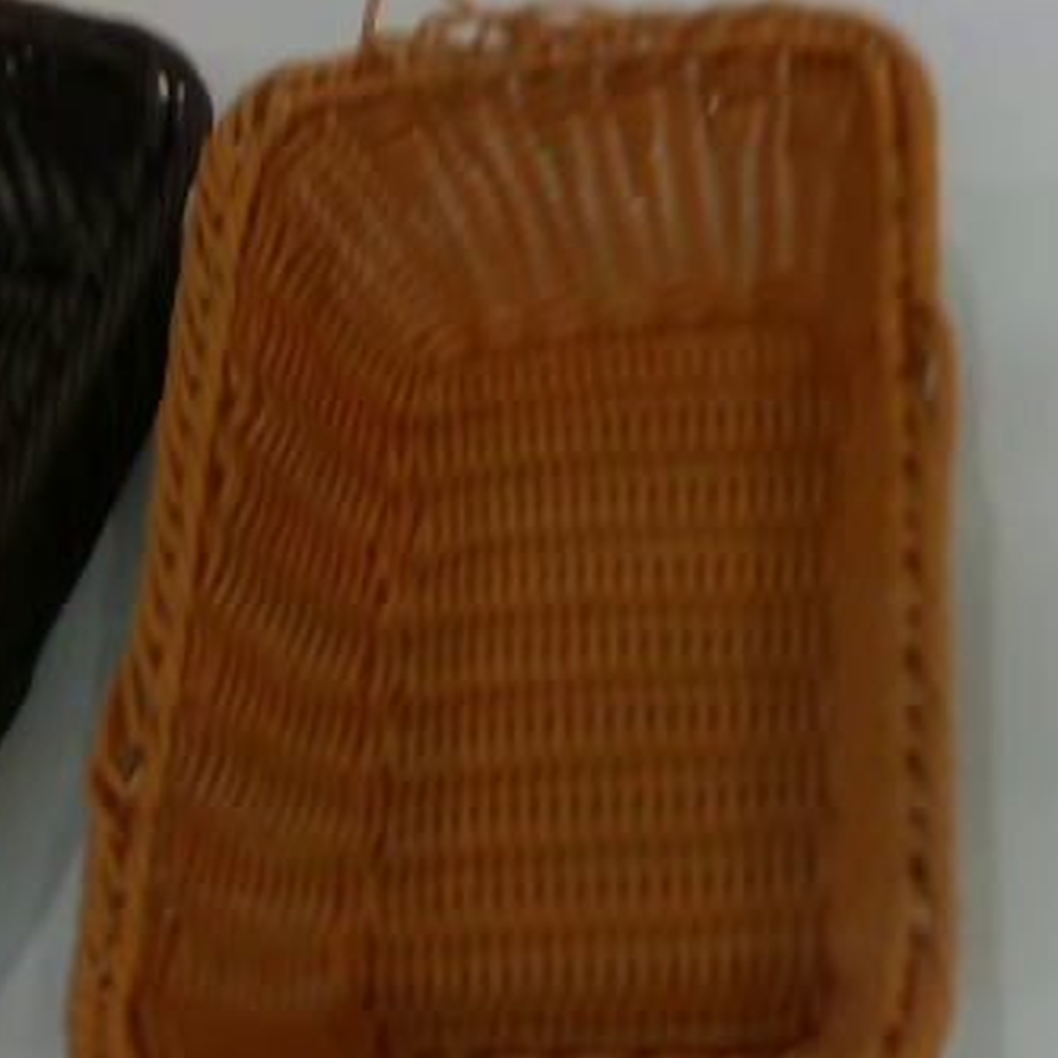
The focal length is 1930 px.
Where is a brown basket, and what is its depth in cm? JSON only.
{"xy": [522, 773], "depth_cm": 52.9}
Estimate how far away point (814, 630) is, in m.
0.53
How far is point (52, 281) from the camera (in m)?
0.63
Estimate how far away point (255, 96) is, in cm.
54.7
